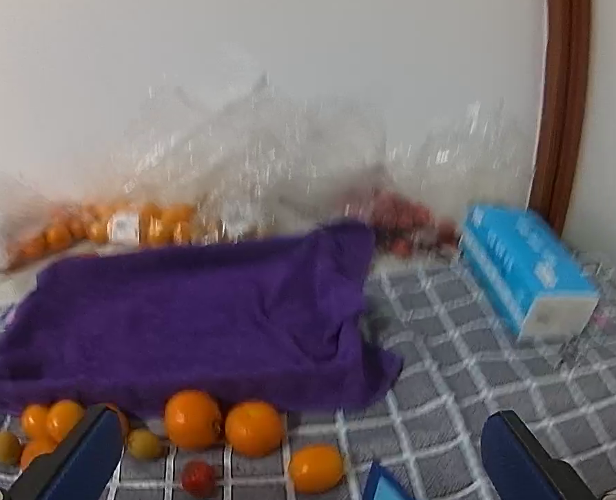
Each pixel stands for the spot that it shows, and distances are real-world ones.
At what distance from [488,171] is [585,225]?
0.208 metres

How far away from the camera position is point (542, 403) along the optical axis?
288 mm

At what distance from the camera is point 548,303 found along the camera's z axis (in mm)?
329

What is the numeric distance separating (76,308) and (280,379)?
0.264 meters

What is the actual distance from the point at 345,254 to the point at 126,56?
0.415 metres

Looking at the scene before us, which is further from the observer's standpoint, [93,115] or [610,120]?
[93,115]

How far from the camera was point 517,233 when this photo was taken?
40.1 cm

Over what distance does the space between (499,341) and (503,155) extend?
281mm

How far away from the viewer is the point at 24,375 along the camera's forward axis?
1.039 ft

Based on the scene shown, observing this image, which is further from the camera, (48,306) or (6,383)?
(48,306)

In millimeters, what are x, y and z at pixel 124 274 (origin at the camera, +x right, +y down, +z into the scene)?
(-210, 25, 454)

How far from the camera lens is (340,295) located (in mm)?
372

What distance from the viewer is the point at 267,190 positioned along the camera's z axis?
0.497m

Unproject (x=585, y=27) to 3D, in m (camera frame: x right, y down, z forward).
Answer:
(0.407, -0.341, 0.466)

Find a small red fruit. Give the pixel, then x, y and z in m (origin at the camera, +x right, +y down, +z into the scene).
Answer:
[198,476], at (-0.072, 0.146, 0.241)

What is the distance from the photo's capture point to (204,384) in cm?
29.4

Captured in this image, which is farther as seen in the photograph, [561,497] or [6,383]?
[6,383]

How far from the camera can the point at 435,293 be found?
0.420 meters
